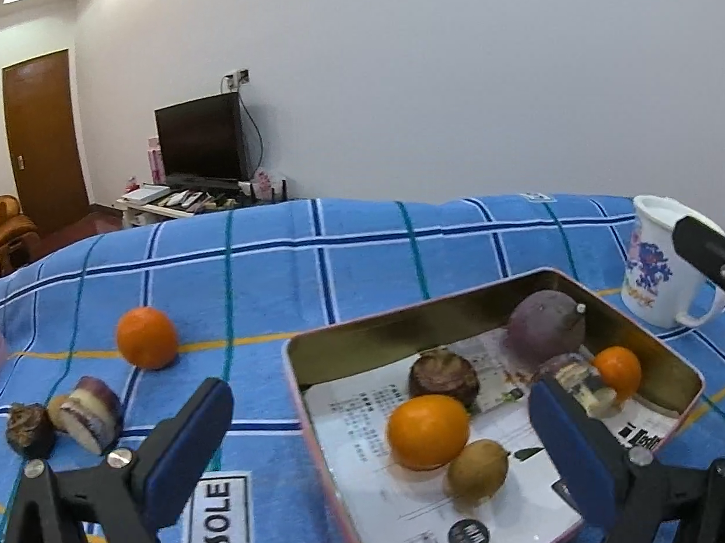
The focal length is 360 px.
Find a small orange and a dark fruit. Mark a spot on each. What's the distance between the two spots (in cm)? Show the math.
Small orange: pixel (617, 363), depth ≈ 17.3 cm
Dark fruit: pixel (440, 371), depth ≈ 19.1 cm
Gap across the image ≈ 10.8 cm
Depth gap = 19.1 − 17.3 = 1.8 cm
Straight-line distance = √(gap across the image² + depth gap²) = √(10.8² + 1.8²) = 10.9 cm
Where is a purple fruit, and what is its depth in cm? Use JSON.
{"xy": [546, 324], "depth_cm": 19.7}
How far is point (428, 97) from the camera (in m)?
1.15
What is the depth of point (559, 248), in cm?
31.4
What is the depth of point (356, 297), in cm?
28.0
